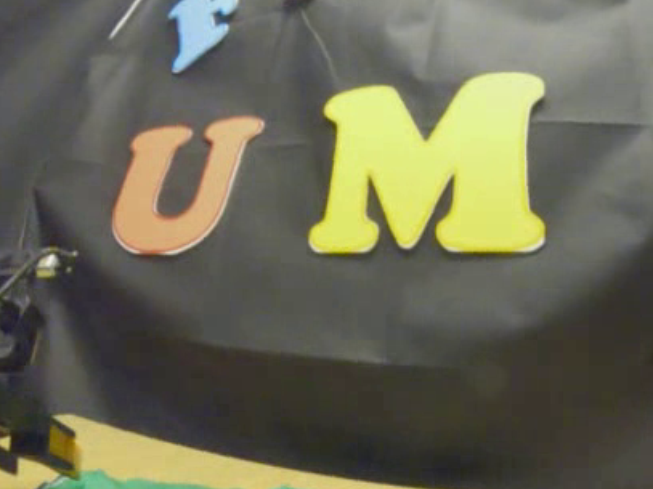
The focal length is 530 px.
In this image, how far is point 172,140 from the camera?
100.1 cm

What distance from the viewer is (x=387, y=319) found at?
0.695 metres

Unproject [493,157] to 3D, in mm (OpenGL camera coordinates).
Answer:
(230, 145, -695)

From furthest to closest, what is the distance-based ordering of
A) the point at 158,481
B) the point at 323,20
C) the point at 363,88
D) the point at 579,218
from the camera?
the point at 323,20, the point at 363,88, the point at 579,218, the point at 158,481

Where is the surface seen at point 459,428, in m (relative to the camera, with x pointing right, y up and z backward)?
(0.172, -0.281, -0.631)

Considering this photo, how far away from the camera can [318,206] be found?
79.8cm

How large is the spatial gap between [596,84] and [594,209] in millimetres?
235

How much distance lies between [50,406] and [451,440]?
83.8 centimetres

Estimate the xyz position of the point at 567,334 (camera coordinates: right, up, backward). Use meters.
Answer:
(0.301, -0.126, -0.584)

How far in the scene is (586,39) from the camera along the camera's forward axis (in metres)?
0.687

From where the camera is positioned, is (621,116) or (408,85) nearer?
(621,116)

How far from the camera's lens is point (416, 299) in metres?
0.688

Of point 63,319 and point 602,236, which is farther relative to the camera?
point 63,319

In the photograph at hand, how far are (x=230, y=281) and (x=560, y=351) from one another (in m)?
0.513

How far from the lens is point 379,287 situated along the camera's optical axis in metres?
0.715

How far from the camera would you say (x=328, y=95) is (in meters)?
0.871

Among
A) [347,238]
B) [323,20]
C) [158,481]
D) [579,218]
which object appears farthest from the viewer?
[323,20]

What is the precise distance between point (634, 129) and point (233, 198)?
0.642 m

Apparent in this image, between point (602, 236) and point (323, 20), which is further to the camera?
point (323, 20)

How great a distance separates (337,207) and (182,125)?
1.478ft

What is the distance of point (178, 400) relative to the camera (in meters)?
0.826

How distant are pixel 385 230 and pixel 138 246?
48.1 cm

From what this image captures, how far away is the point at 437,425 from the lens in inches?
25.35
